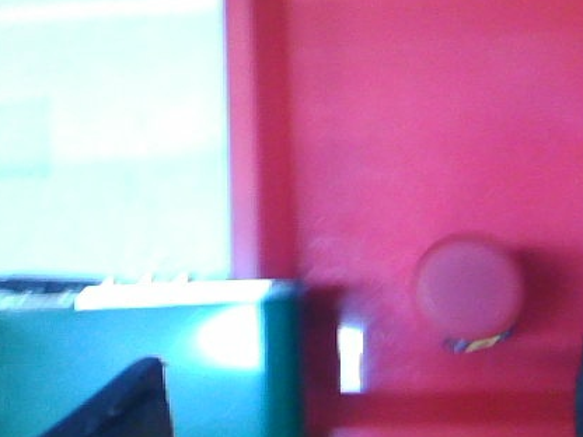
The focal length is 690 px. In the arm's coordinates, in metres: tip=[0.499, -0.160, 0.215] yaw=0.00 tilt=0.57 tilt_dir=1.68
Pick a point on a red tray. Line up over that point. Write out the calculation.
Red tray: at (575, 80)
Where the gripper would land: (415, 377)
Error right in the picture ≈ 0.078 m
Error up in the picture ≈ 0.131 m
Picture right, in the arm's axes = (cos(yaw), sin(yaw)) = (cos(0.00), sin(0.00)) = (1.000, 0.000)
Picture up, in the arm's axes = (-sin(yaw), cos(yaw)) = (0.000, 1.000)
Move = error right × picture right + error up × picture up = 0.078 × (1.000, 0.000) + 0.131 × (0.000, 1.000) = (0.078, 0.131) m
New position = tip + move = (0.499, -0.160) + (0.078, 0.131) = (0.577, -0.029) m
Length of the move = √(0.078² + 0.131²) = 0.152 m
Already lined up (within 0.02 m)? 0.152 ≥ 0.02, so no
